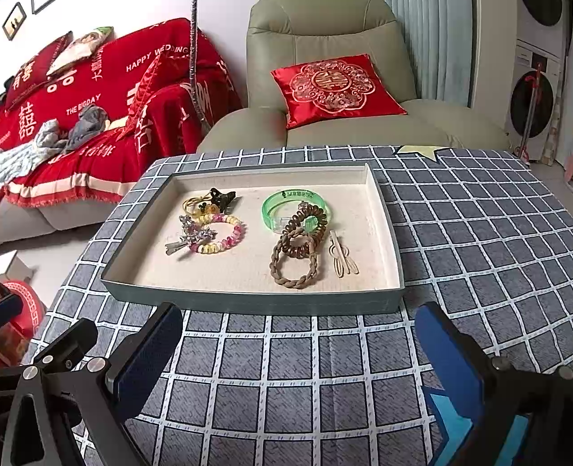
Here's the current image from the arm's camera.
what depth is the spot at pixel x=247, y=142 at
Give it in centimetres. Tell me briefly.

The camera is 70.2 cm from the spot at pixel x=247, y=142.

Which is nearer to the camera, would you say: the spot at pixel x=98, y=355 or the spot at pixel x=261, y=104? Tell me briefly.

The spot at pixel x=98, y=355 is closest.

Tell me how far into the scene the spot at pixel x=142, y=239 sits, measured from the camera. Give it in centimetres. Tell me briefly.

Close to 31.6 cm.

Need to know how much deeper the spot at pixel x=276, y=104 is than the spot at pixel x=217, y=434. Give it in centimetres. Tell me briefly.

The gap is 92.5 cm.

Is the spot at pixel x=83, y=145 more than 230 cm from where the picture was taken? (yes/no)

no

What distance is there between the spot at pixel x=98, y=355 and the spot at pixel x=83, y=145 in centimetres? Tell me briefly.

My estimate is 127.9 cm.

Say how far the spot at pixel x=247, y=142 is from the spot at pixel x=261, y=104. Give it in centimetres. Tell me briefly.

The distance is about 51.7 cm.

